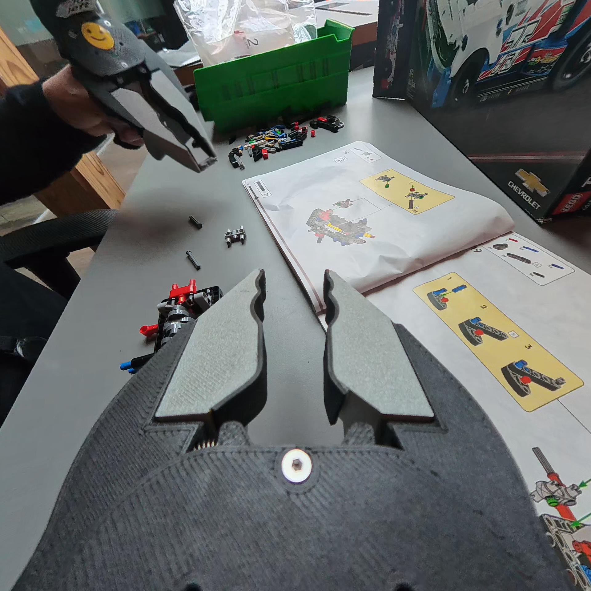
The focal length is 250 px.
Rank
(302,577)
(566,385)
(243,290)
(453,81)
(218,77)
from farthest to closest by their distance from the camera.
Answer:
(218,77), (453,81), (566,385), (243,290), (302,577)

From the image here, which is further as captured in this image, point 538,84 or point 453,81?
point 453,81

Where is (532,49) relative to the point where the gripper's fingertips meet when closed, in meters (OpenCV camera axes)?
(0.203, -0.196, 0.059)

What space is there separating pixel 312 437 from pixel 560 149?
29.0 centimetres

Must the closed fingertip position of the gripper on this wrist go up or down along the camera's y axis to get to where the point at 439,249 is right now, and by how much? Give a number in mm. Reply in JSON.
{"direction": "up", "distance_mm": 25}

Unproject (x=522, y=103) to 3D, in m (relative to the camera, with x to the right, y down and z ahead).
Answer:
(0.208, -0.175, 0.227)

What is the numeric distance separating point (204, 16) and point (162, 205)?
1.342 feet

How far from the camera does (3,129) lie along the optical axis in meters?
0.319

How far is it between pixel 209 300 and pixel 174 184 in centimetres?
28.6

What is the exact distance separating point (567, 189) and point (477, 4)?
235mm

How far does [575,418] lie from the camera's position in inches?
5.23

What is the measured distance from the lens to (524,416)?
137 millimetres

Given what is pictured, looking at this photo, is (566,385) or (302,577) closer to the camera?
(302,577)

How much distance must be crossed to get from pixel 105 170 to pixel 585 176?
1.223m

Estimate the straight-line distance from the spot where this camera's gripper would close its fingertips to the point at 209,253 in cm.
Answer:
16.2

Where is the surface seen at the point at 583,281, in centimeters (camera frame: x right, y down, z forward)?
(20.8, -1.0, 17.9)

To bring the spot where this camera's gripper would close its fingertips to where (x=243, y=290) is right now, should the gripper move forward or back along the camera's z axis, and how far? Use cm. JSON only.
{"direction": "back", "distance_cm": 4.0}

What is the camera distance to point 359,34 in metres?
0.590

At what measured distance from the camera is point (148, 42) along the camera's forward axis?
423.8 cm

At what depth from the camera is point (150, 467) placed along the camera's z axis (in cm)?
5.3

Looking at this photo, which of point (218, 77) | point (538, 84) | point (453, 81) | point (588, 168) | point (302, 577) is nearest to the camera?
point (302, 577)

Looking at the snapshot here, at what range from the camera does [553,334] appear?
6.31 inches

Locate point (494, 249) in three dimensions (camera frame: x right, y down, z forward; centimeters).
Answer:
(16.9, -3.9, 21.0)

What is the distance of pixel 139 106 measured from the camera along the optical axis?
0.864 ft

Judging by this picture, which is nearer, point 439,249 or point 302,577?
point 302,577

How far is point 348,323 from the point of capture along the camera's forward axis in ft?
0.308
